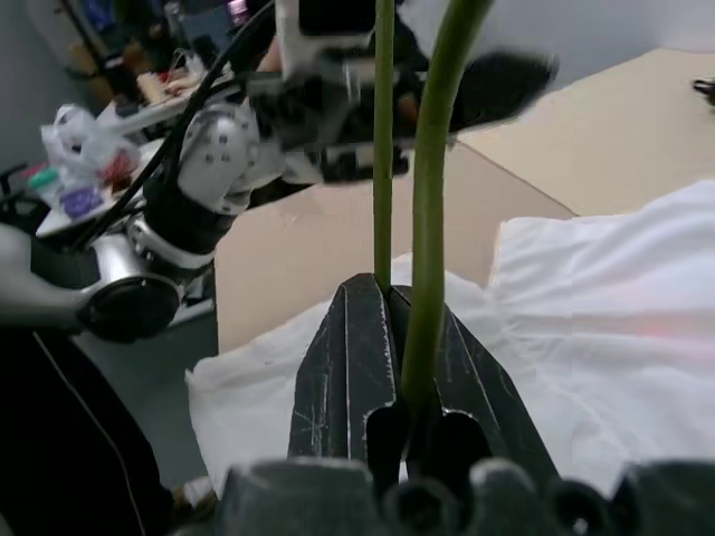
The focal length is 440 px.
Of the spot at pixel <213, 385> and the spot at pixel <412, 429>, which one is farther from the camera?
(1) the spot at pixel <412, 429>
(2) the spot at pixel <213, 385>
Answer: 2
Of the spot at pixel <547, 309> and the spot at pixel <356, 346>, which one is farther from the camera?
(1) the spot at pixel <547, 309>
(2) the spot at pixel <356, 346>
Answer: 1
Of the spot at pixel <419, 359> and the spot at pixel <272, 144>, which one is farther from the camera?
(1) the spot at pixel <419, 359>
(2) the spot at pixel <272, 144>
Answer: 2
